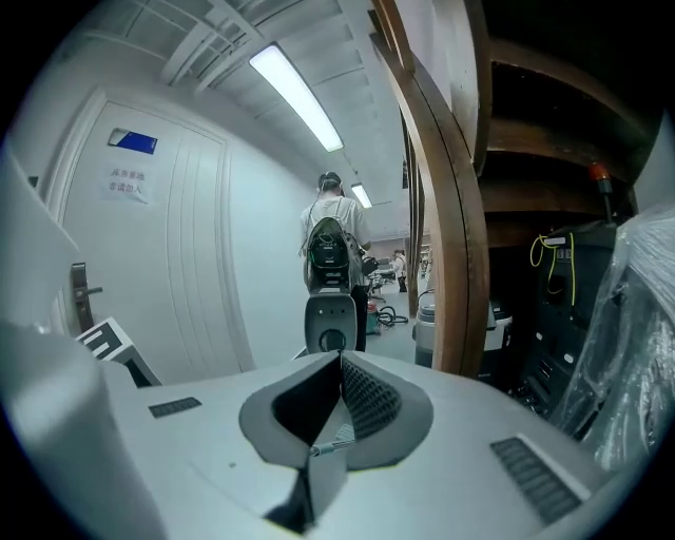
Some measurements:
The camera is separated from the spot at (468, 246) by 0.46 metres.
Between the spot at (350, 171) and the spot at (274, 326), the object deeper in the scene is the spot at (350, 171).
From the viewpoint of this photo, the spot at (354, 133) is 1.85 metres away.
